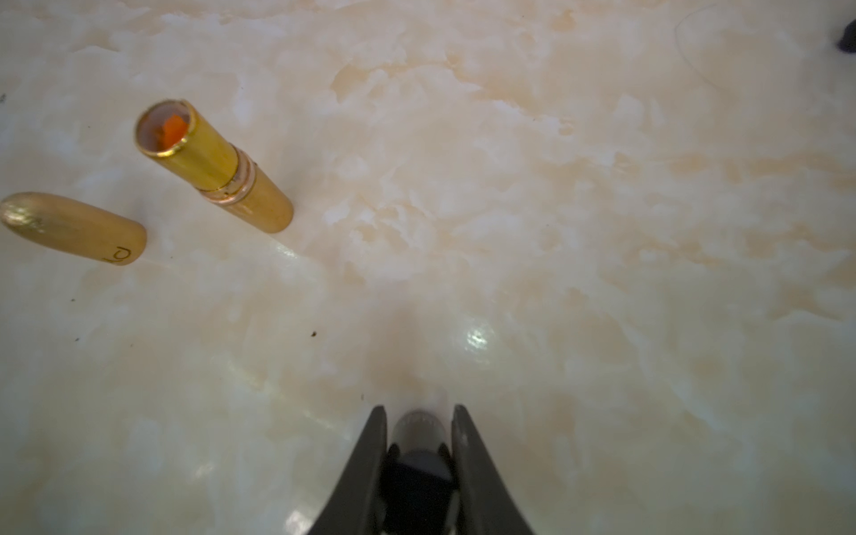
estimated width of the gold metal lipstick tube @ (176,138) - 0.7 inches
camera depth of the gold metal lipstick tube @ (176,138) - 3.1 inches
